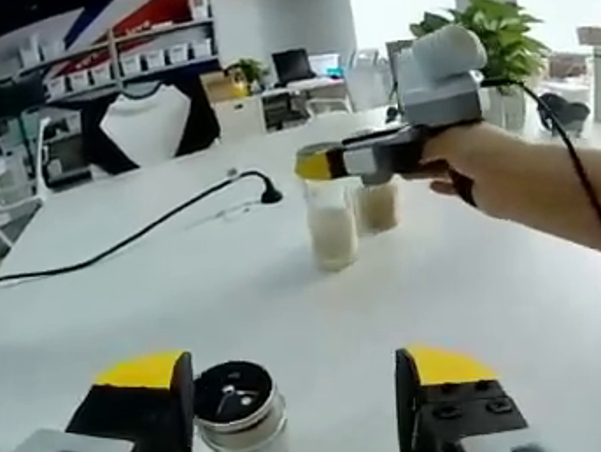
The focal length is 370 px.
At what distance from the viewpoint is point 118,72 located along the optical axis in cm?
420.3

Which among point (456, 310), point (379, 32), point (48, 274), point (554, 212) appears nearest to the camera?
point (554, 212)

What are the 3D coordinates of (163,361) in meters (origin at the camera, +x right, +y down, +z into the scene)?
(-0.041, 0.042, 0.103)

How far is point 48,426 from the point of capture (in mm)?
227

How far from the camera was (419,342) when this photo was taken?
0.287 meters

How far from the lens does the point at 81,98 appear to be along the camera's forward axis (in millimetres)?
4166

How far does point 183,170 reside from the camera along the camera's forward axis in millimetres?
950

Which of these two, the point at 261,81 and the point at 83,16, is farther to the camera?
the point at 83,16

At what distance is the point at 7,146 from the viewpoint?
10.607 ft

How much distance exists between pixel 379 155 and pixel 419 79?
2.72 inches

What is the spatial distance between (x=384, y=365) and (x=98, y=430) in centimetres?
24.2

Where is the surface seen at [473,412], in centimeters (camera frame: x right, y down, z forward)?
(4.2, 4.6, 7.4)

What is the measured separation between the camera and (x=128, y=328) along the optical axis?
14.03 inches

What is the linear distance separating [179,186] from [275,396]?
0.715 m

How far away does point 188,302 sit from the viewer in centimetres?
39.1

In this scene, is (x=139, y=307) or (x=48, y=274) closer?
(x=139, y=307)

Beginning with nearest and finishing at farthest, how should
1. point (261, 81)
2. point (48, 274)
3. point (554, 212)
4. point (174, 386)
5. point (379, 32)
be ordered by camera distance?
point (174, 386) < point (554, 212) < point (48, 274) < point (261, 81) < point (379, 32)

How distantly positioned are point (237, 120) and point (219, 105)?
183 millimetres

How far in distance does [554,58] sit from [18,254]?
2.312 meters

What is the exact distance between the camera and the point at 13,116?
8.780 feet

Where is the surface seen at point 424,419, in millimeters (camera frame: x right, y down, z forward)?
(29, 47, 76)

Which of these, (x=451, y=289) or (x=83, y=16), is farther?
(x=83, y=16)

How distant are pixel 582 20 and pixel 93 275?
2.755m
